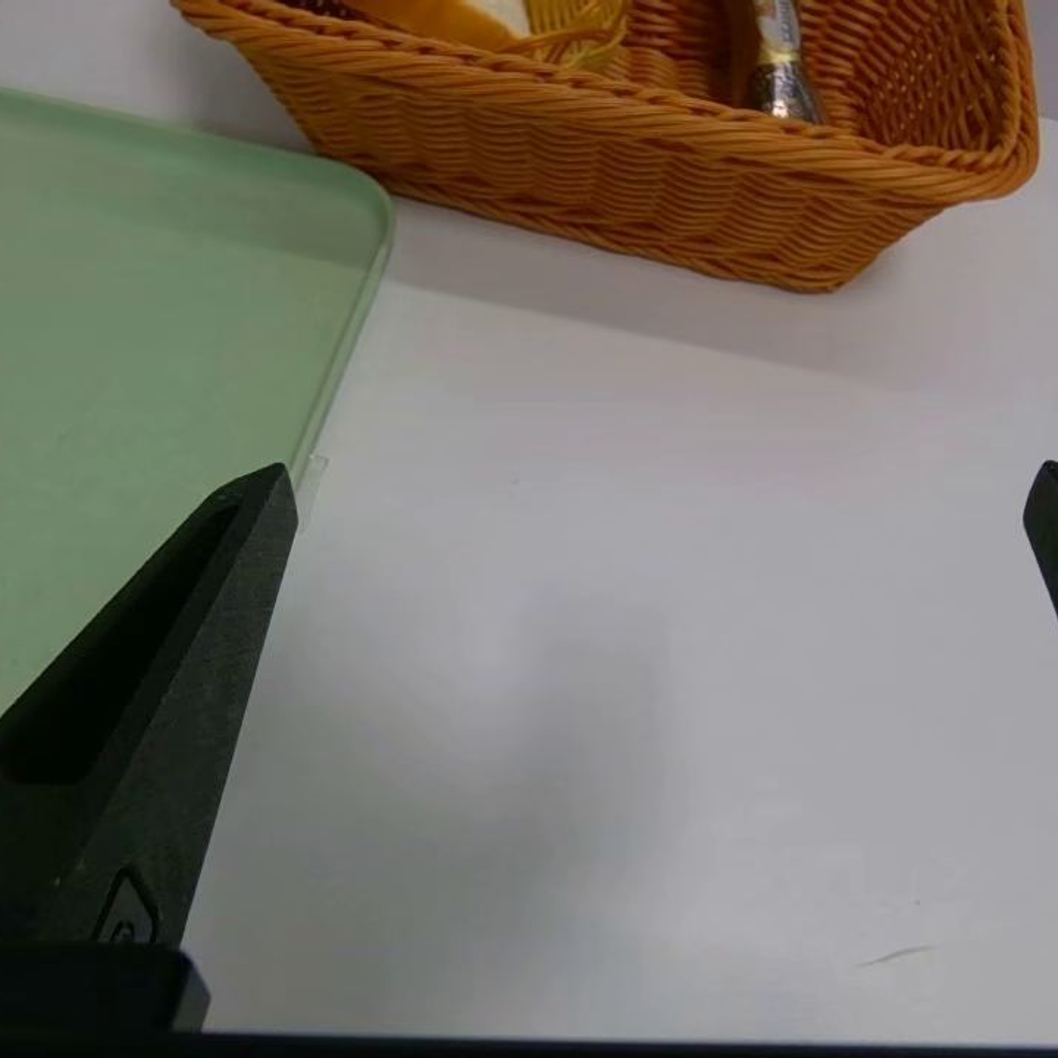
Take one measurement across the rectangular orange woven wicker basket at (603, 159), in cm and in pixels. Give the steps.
True span ≈ 25.9 cm
Edges: (313, 145), (1036, 145)
Span in the image = 1036 - 313 = 723 px
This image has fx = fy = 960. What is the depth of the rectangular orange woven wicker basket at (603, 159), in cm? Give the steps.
Distance from the camera = focal length * true span / span in the image = 960 * 25.9 / 723 = 34.4 cm
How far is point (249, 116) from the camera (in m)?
0.40
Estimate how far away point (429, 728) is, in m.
0.28
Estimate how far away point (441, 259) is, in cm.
37.1
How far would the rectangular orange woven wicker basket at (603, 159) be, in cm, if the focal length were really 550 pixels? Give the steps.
Distance from the camera = focal length * true span / span in the image = 550 * 25.9 / 723 = 19.7 cm
